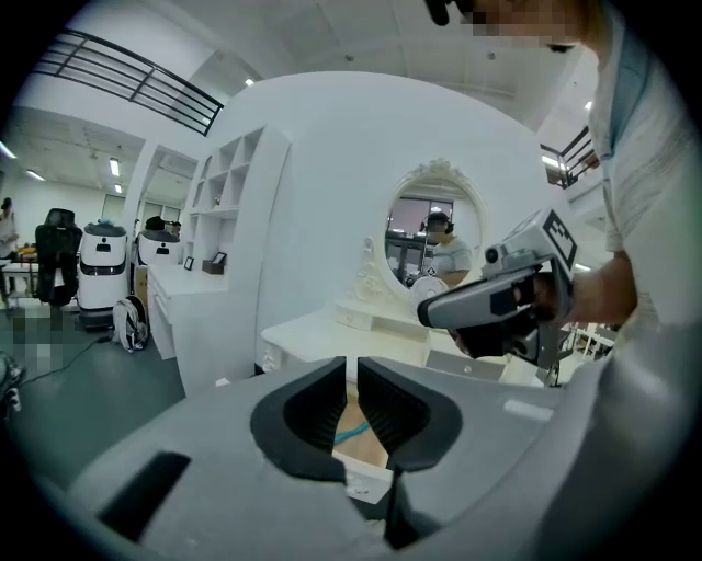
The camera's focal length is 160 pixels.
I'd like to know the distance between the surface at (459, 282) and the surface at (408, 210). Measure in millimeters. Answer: 414 mm
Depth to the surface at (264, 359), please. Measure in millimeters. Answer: 513 mm
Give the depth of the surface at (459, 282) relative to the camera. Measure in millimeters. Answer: 669 mm
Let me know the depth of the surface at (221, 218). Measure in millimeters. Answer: 1236 mm
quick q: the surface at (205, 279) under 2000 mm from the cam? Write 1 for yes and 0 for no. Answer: 1
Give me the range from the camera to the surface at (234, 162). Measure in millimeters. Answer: 905 mm
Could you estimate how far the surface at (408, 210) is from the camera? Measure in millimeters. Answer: 759 mm
